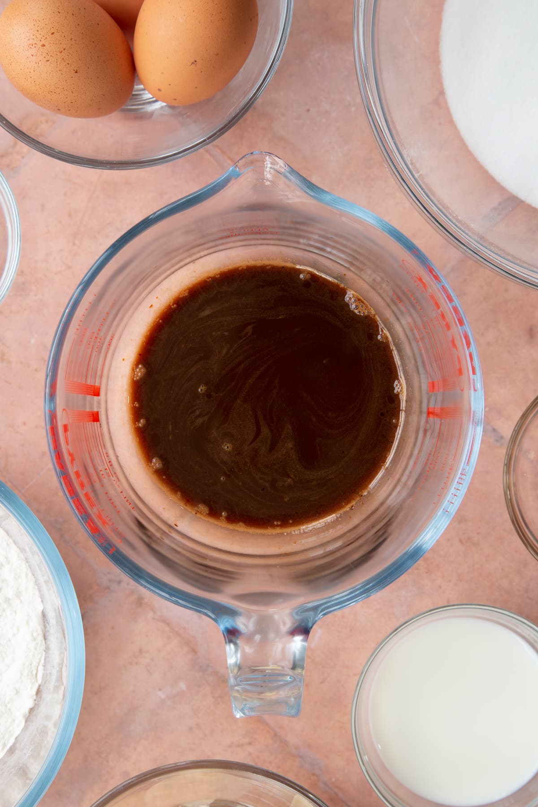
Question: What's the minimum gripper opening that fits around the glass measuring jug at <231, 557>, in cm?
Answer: about 15.0 cm

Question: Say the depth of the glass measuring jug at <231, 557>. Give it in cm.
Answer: about 35.5 cm

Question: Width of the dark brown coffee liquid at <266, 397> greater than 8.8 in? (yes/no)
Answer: no

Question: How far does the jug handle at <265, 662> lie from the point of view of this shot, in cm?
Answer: about 31.7 cm

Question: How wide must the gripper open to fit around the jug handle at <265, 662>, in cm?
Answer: about 2.5 cm

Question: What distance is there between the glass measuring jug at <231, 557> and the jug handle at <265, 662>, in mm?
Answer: about 49 mm

